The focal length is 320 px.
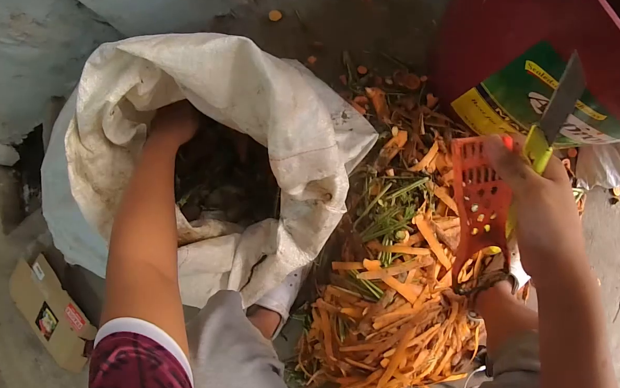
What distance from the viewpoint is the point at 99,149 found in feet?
1.139

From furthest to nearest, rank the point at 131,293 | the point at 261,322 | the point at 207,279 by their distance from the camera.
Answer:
the point at 261,322 → the point at 207,279 → the point at 131,293

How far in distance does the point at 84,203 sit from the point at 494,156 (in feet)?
1.354

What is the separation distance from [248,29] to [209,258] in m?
0.534

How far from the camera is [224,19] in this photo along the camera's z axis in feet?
2.207

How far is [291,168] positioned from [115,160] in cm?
25.4

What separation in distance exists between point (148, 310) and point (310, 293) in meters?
0.444

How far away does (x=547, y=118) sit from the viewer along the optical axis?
0.319m

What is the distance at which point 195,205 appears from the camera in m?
0.587

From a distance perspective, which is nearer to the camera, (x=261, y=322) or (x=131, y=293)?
(x=131, y=293)

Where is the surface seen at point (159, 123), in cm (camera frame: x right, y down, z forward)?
(-23.0, -10.5, 44.2)

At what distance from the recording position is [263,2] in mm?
673

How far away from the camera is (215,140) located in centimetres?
57.3

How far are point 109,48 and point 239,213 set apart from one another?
442mm

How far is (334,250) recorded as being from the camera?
2.117 ft

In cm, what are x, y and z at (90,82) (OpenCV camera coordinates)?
(-24.3, -11.8, 27.5)

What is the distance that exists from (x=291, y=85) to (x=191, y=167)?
36.1cm

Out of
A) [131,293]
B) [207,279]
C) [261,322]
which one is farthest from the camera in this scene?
[261,322]

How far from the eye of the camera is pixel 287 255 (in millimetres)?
481

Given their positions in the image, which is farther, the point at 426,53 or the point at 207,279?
the point at 426,53

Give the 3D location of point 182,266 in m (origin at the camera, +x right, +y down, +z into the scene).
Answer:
(-0.172, 0.095, 0.399)

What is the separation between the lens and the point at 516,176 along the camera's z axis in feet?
0.547
